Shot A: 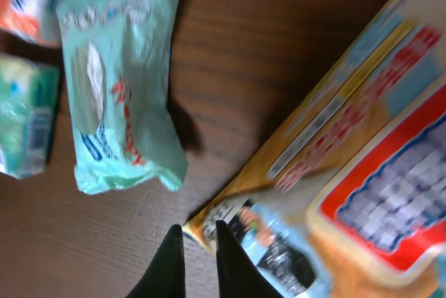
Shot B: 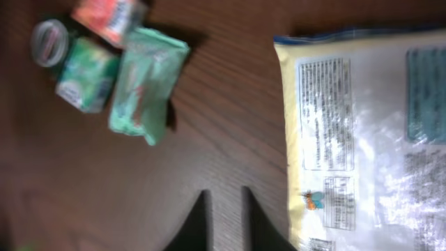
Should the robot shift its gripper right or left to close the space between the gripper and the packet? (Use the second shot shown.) Left
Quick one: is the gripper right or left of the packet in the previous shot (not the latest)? Right
